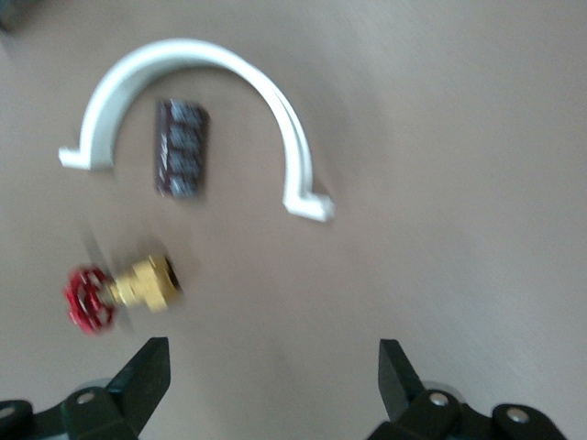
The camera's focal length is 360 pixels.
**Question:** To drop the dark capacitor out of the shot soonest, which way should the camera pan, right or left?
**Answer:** right

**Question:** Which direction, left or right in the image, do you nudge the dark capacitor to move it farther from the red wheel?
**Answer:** right

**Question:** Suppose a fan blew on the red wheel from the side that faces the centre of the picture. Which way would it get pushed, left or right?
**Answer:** left

